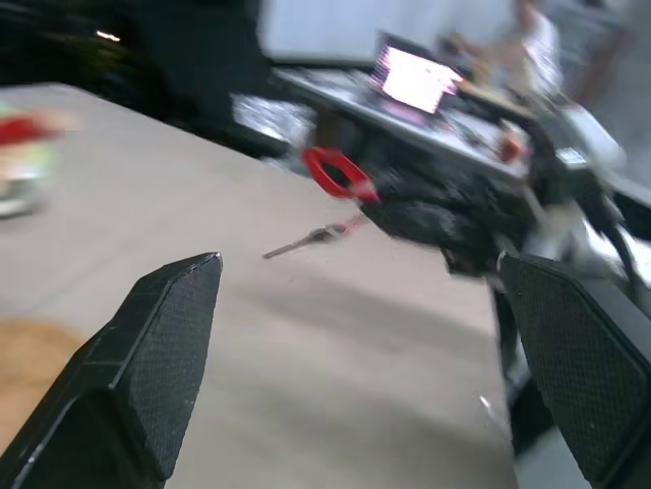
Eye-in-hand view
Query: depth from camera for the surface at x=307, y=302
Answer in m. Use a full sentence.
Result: The surface at x=307, y=302 appears at a camera distance of 0.39m.
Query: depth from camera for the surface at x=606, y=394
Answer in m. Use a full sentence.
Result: The surface at x=606, y=394 appears at a camera distance of 0.06m.
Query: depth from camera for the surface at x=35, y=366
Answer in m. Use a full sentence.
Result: The surface at x=35, y=366 appears at a camera distance of 0.25m.
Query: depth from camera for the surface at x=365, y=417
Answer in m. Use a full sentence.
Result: The surface at x=365, y=417 appears at a camera distance of 0.30m.
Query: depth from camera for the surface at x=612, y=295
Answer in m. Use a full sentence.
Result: The surface at x=612, y=295 appears at a camera distance of 0.07m.
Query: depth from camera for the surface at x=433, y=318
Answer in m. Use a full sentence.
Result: The surface at x=433, y=318 appears at a camera distance of 0.43m.
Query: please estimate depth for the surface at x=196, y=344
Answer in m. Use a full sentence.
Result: Looking through the camera, the surface at x=196, y=344 is about 0.08m away.
